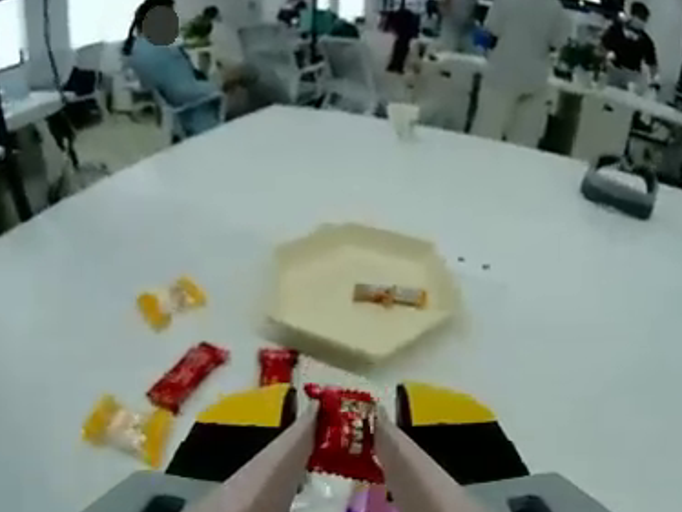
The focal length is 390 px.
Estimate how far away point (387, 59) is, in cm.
222.2
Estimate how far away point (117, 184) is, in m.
0.660
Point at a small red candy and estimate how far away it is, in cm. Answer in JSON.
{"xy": [185, 376], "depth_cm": 29.6}
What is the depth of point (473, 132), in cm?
237.9
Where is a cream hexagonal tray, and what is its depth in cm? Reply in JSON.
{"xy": [334, 257], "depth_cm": 48.2}
